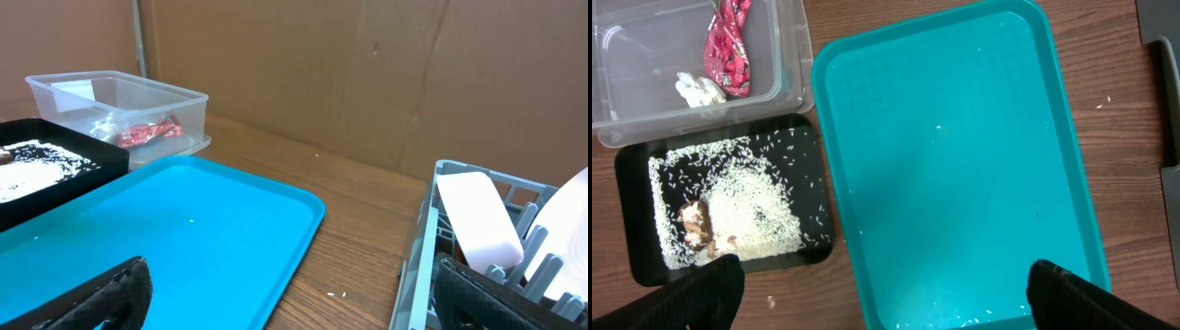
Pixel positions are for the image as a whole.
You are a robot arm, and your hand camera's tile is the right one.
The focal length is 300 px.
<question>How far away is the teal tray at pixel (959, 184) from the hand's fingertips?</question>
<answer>About 0.304 m.</answer>
